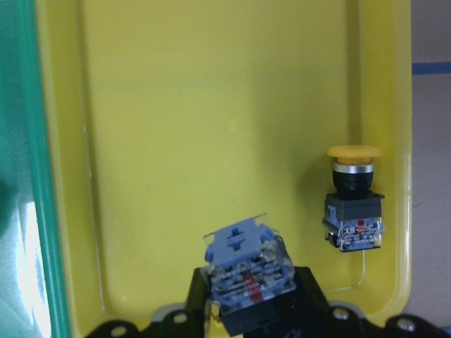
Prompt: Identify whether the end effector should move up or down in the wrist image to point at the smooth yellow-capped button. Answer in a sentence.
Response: Shift up, then it points at the smooth yellow-capped button.

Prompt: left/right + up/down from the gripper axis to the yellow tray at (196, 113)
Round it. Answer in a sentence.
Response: Move the gripper 4 centimeters to the left and 9 centimeters up.

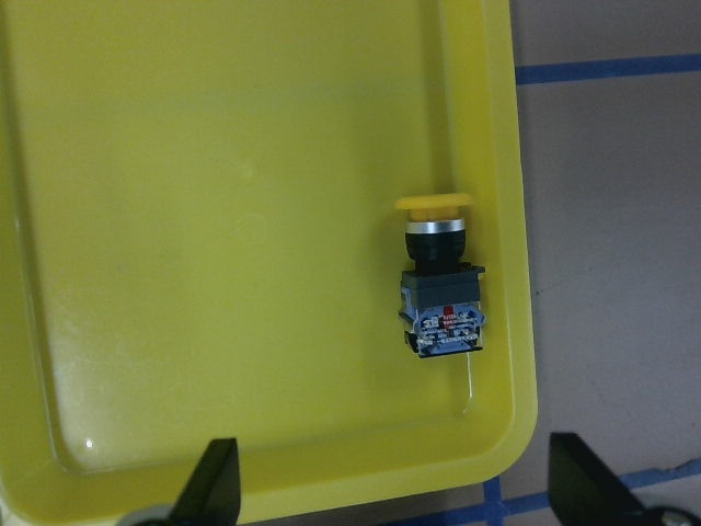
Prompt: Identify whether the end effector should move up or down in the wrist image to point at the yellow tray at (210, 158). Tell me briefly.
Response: Shift up, then it points at the yellow tray.

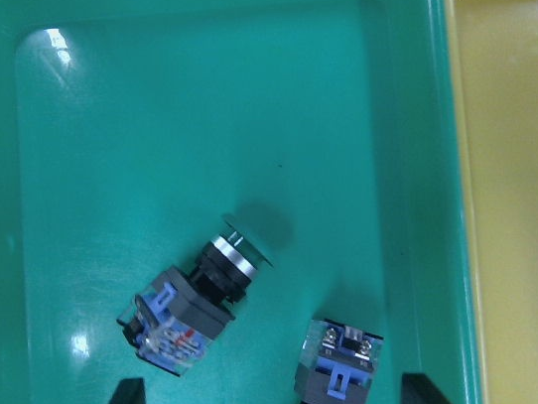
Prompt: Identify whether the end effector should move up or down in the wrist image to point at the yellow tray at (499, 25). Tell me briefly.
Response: Shift up, then it points at the yellow tray.

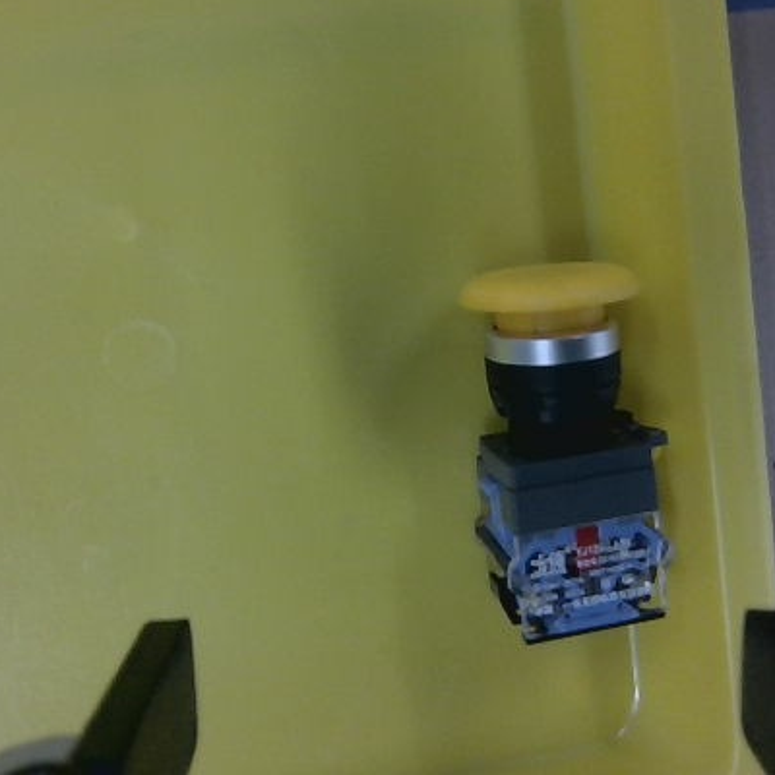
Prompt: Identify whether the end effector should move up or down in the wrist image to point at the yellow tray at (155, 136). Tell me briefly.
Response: Shift up, then it points at the yellow tray.

